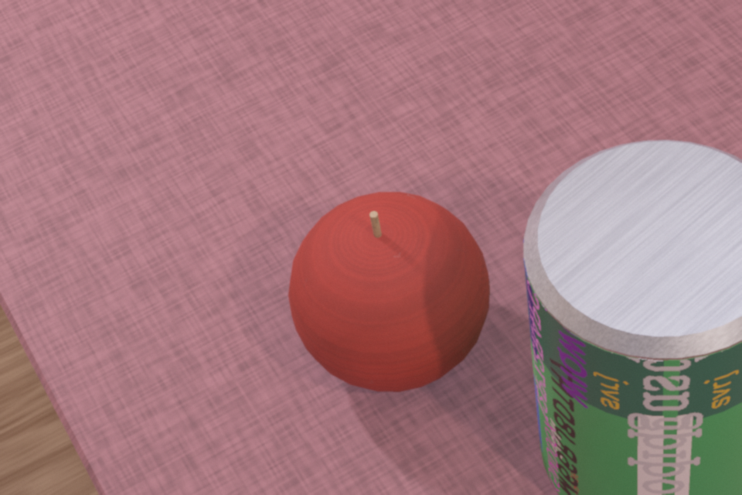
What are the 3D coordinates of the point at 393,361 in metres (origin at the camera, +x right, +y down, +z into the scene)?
(0.007, 0.036, 0.503)

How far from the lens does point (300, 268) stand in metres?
0.514

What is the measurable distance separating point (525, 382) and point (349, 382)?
0.199 feet

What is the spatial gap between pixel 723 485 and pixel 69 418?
222mm

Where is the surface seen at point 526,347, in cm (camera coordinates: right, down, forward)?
(5.3, 3.4, 54.4)

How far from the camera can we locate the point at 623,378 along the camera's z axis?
1.382ft

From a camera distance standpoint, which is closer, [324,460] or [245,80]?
[324,460]

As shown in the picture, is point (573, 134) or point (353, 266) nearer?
point (353, 266)

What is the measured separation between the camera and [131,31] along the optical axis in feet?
2.181

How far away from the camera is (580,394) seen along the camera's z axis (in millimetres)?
440

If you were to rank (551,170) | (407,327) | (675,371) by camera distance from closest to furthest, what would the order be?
(675,371) → (407,327) → (551,170)

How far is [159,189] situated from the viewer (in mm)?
609

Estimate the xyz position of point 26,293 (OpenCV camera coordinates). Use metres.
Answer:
(-0.126, 0.017, 0.587)

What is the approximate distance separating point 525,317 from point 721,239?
13.5 centimetres

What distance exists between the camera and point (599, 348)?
0.415m

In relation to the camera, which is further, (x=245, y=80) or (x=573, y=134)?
(x=245, y=80)

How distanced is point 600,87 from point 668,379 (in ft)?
0.713

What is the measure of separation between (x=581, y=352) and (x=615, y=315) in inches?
0.58

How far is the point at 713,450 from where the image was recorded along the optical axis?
0.449 m

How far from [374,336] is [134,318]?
0.114 m

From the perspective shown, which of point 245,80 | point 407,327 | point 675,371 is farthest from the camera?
point 245,80

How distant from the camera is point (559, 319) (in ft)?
1.381

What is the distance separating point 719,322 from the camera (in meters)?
0.409
